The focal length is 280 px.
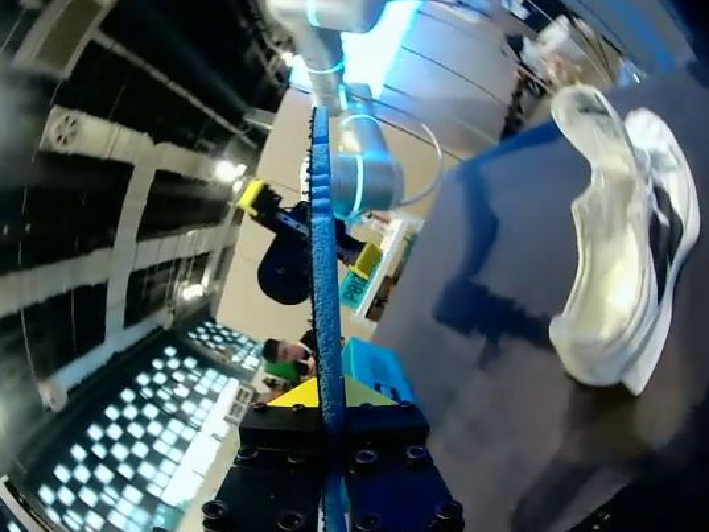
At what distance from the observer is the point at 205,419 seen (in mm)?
4829

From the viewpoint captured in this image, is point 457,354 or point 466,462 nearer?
point 466,462

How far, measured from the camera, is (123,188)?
3.540m

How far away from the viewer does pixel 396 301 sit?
3.198ft

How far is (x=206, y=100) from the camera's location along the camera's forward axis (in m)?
4.240

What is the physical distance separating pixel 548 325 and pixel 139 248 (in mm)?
6224

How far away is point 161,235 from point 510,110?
640.4 cm

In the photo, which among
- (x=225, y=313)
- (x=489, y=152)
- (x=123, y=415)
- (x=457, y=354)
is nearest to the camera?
(x=457, y=354)

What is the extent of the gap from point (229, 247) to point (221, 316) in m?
4.350

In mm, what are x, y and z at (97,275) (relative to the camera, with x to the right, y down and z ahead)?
(-4792, 157, 3558)

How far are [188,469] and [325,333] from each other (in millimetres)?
6706

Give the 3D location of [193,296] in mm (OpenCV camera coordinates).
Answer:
(-4179, 789, 6380)

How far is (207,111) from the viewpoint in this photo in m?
4.433

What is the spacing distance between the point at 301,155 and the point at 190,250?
524.0 centimetres

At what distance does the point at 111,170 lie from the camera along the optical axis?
10.238 ft

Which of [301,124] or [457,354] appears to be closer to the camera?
[457,354]

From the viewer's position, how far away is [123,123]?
2.858 metres

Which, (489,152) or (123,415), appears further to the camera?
(123,415)

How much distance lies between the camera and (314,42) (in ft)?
1.232

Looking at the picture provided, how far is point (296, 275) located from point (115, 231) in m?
5.566

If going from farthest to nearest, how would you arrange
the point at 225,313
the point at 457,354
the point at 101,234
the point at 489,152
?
the point at 101,234 → the point at 225,313 → the point at 489,152 → the point at 457,354

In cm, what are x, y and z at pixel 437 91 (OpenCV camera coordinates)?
(71.8, -145.1, 193.4)

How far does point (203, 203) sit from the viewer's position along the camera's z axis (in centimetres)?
585.0
